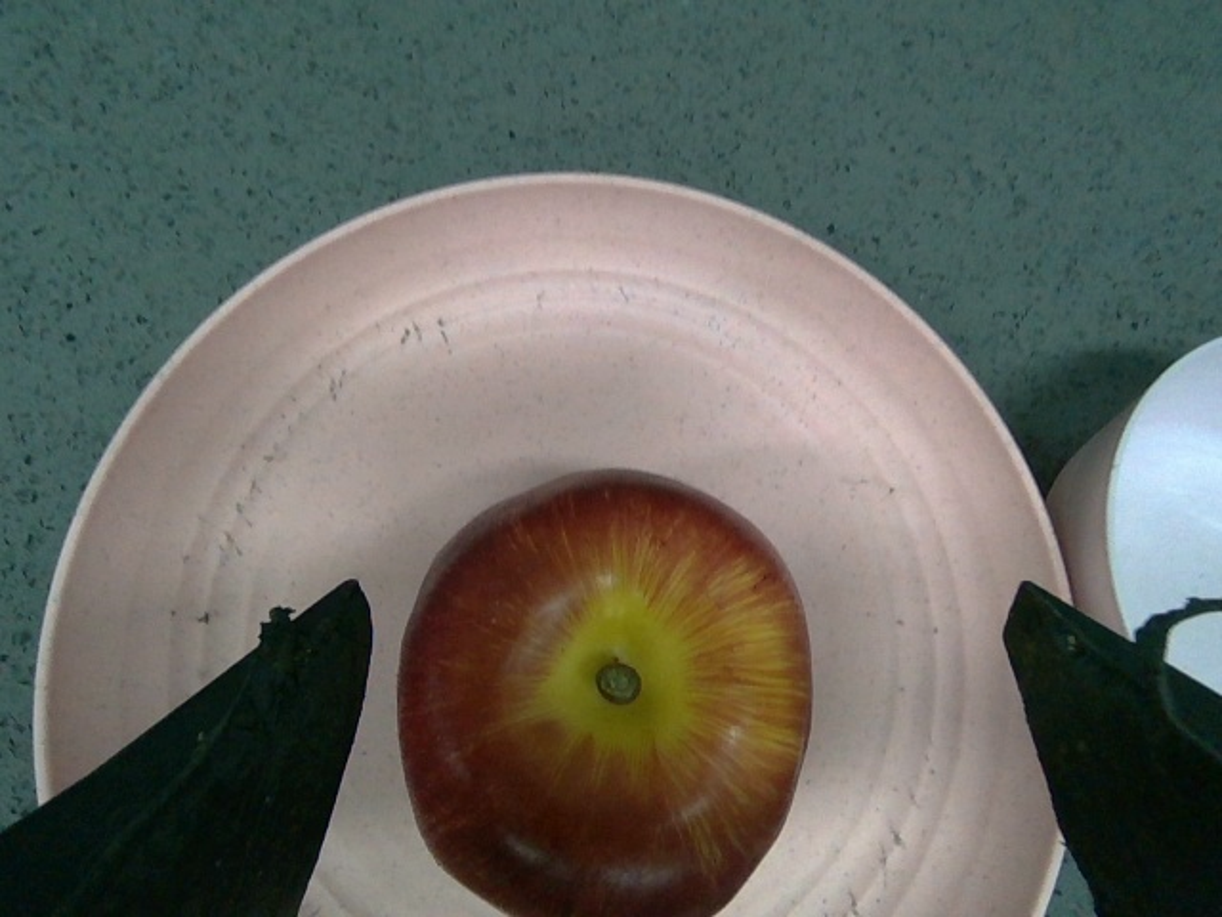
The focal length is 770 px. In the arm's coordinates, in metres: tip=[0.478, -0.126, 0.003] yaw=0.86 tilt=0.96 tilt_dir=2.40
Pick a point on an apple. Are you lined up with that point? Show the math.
Apple: pixel (604, 663)
Spot straight below the gripper: (668, 636)
Gap right in the image ≈ -0.010 m
Gap up in the image ≈ -0.004 m
Image right, in the arm's axes = (cos(yaw), sin(yaw)) = (cos(0.86), sin(0.86)) = (0.652, 0.758)
Image up, in the arm's axes = (-sin(yaw), cos(yaw)) = (-0.758, 0.652)
Move = gap right · image right + gap up · image up = -0.010 · (0.652, 0.758) + (-0.004) · (-0.758, 0.652) = (-0.003, -0.010) m
New position = tip + move = (0.478, -0.126) + (-0.003, -0.010) = (0.475, -0.136) m
Distance to move = √((-0.003)² + (-0.010)²) = 0.010 m
Lined up (within 0.02 m)? 0.010 < 0.02, so yes
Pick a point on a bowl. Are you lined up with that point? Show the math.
Bowl: pixel (1165, 545)
Spot straight below the gripper: (668, 636)
Gap right in the image ≈ 0.155 m
Gap up in the image ≈ 0.048 m
Image right, in the arm's axes = (cos(yaw), sin(yaw)) = (cos(0.86), sin(0.86)) = (0.652, 0.758)
Image up, in the arm's axes = (-sin(yaw), cos(yaw)) = (-0.758, 0.652)
Move = gap right · image right + gap up · image up = 0.155 · (0.652, 0.758) + 0.048 · (-0.758, 0.652) = (0.065, 0.149) m
New position = tip + move = (0.478, -0.126) + (0.065, 0.149) = (0.543, 0.023) m
Distance to move = √(0.065² + 0.149²) = 0.163 m
Lined up (within 0.02 m)? 0.163 ≥ 0.02, so no
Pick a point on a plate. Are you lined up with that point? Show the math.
Plate: pixel (485, 339)
Spot straight below the gripper: (668, 636)
Gap right in the image ≈ -0.039 m
Gap up in the image ≈ 0.089 m
Image right, in the arm's axes = (cos(yaw), sin(yaw)) = (cos(0.86), sin(0.86)) = (0.652, 0.758)
Image up, in the arm's axes = (-sin(yaw), cos(yaw)) = (-0.758, 0.652)
Move = gap right · image right + gap up · image up = -0.039 · (0.652, 0.758) + 0.089 · (-0.758, 0.652) = (-0.093, 0.028) m
New position = tip + move = (0.478, -0.126) + (-0.093, 0.028) = (0.385, -0.098) m
Distance to move = √((-0.093)² + 0.028²) = 0.097 m
Lined up (within 0.02 m)? 0.097 ≥ 0.02, so no
